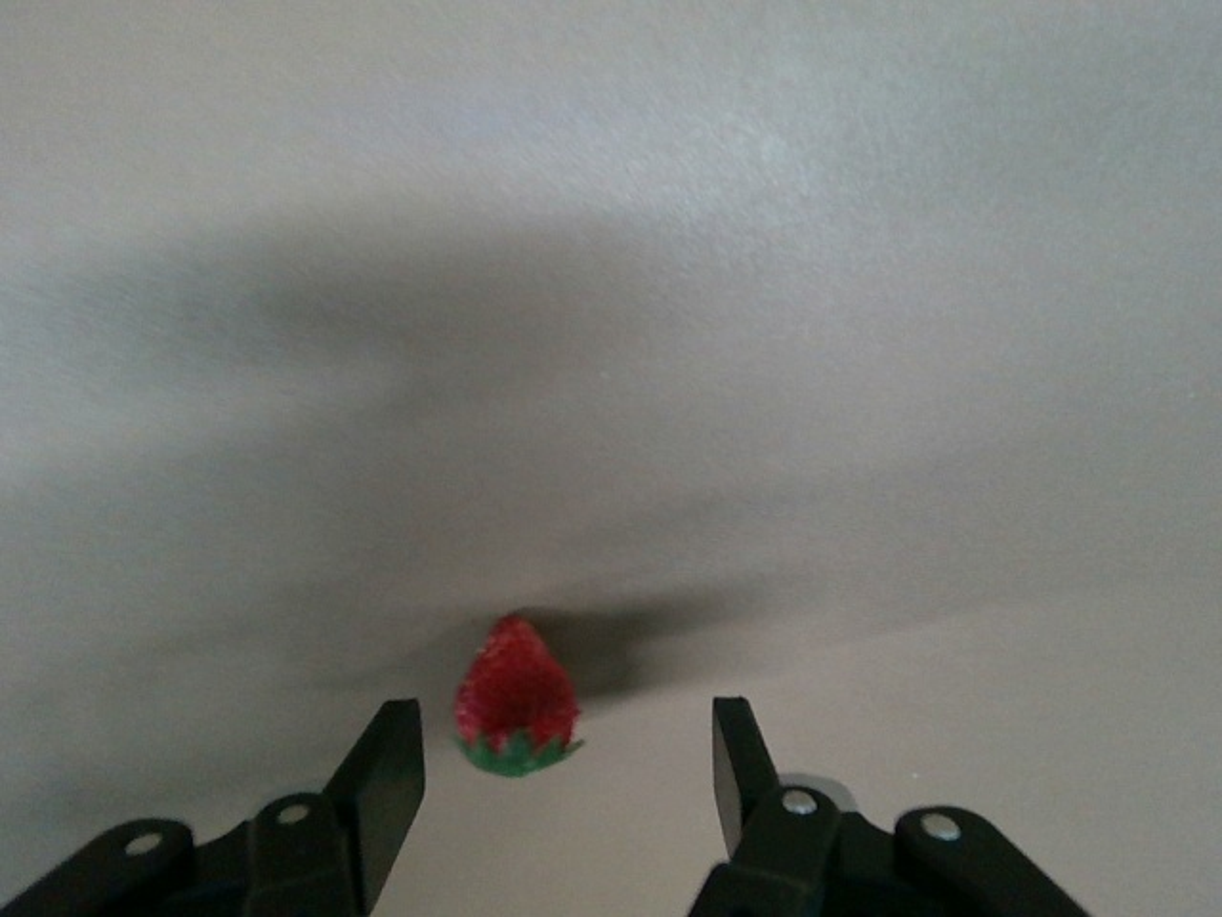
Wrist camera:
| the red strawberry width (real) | 3.0 cm |
